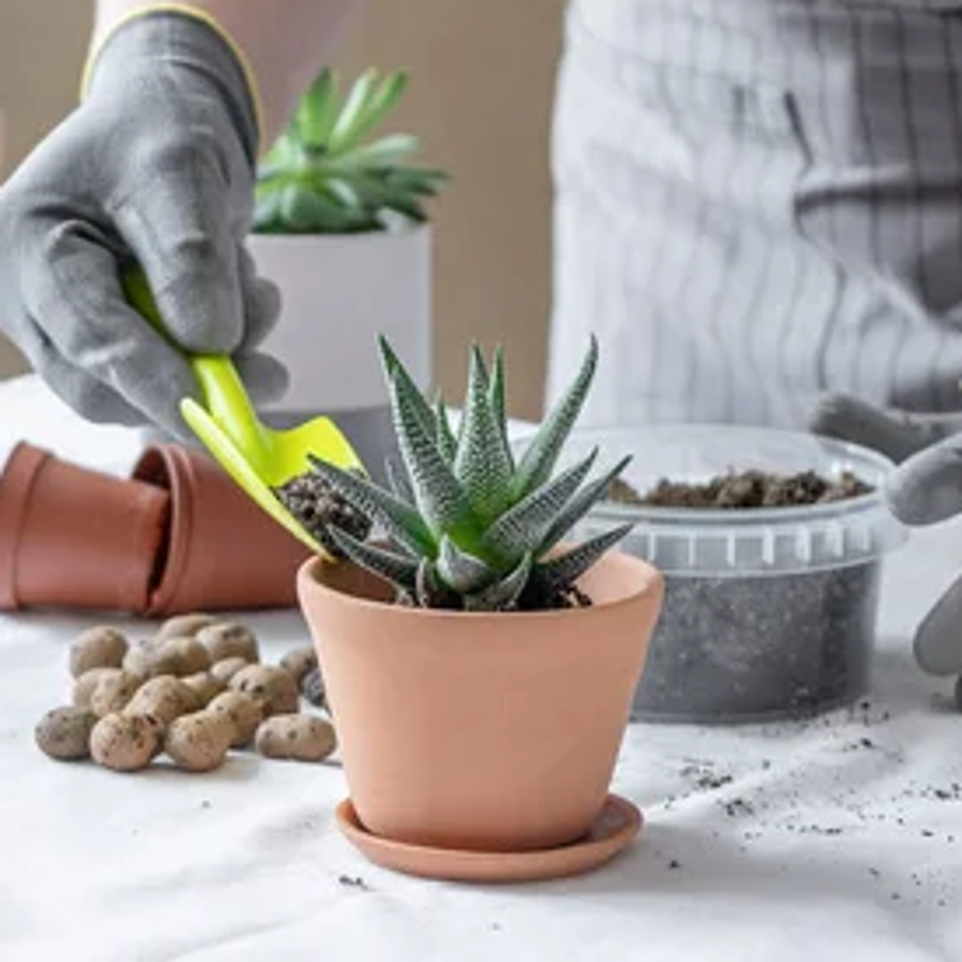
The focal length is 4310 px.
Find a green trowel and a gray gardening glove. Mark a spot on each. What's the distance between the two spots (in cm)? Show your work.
Green trowel: pixel (246, 428), depth ≈ 151.8 cm
Gray gardening glove: pixel (141, 215), depth ≈ 161.1 cm
Offset across the image ≈ 8.6 cm
Depth offset = 161.1 − 151.8 = 9.3 cm
Distance = √(offset across the image² + depth offset²) = √(8.6² + 9.3²) = 12.7 cm
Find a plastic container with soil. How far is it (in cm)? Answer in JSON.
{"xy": [753, 571], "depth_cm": 148.2}
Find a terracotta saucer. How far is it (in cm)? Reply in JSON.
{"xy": [501, 865], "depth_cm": 132.1}
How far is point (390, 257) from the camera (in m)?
1.82
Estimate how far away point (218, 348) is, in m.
1.58
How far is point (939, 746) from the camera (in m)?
1.46
